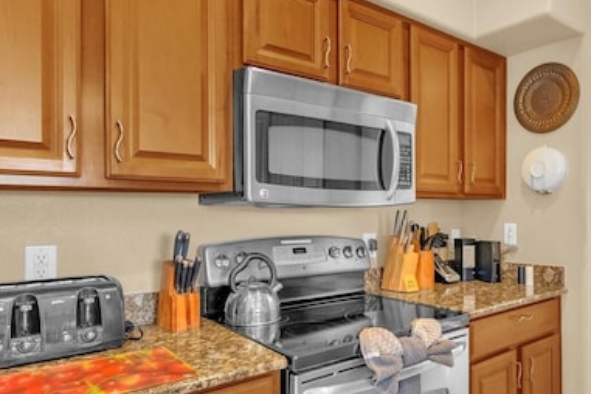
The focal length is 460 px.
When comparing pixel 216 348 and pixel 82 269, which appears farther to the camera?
pixel 82 269

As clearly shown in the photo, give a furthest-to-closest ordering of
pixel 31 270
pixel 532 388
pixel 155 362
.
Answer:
pixel 532 388 > pixel 31 270 > pixel 155 362

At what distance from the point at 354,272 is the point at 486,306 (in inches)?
23.9

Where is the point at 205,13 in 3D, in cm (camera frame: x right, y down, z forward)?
(-28, -60, 157)

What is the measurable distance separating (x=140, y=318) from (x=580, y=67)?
7.37 ft

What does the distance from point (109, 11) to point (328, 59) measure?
761 mm

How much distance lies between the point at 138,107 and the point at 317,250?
940 mm

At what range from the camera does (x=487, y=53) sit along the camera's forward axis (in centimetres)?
238

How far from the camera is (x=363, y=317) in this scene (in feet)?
5.84

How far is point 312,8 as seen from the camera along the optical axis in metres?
1.79

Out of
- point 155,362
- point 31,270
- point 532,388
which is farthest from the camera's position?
point 532,388

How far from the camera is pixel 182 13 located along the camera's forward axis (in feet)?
5.03

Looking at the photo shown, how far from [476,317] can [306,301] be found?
70 cm

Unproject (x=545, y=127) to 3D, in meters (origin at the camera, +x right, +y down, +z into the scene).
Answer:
(1.30, -0.36, 2.24)

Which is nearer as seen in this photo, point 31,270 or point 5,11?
point 5,11

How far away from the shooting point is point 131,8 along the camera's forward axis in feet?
4.79

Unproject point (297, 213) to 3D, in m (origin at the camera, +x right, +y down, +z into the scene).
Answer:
(0.02, 0.07, 2.12)

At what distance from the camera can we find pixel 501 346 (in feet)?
6.07

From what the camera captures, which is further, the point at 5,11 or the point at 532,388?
the point at 532,388

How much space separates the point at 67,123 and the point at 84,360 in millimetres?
640

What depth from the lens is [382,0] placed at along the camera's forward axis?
6.30 ft

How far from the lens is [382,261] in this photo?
236 centimetres

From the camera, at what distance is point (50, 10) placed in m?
1.36
